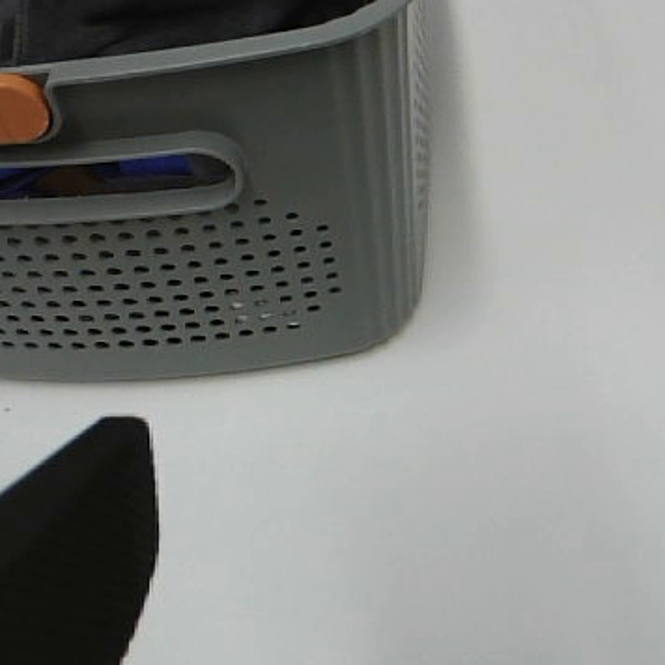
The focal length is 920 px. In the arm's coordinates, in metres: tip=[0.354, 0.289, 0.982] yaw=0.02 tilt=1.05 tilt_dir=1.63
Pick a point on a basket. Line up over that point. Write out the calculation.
Basket: pixel (174, 269)
Where the gripper would land: below the image
Gap right in the image ≈ -0.105 m
Gap up in the image ≈ 0.165 m
Image right, in the arm's axes = (cos(yaw), sin(yaw)) = (cos(0.02), sin(0.02)) = (1.000, 0.020)
Image up, in the arm's axes = (-sin(yaw), cos(yaw)) = (-0.020, 1.000)
Move = gap right · image right + gap up · image up = -0.105 · (1.000, 0.020) + 0.165 · (-0.020, 1.000) = (-0.108, 0.163) m
New position = tip + move = (0.354, 0.289) + (-0.108, 0.163) = (0.246, 0.452) m
Distance to move = √((-0.108)² + 0.163²) = 0.196 m
Lined up before the move (within 0.02 m)? 0.196 ≥ 0.02, so no
